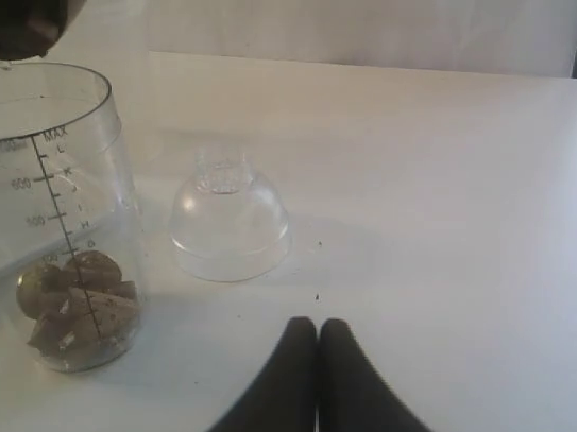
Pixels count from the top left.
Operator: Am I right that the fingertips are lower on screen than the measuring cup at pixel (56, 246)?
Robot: Yes.
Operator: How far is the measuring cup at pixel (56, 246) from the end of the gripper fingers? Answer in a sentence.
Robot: The measuring cup at pixel (56, 246) lies roughly 170 mm from the fingertips.
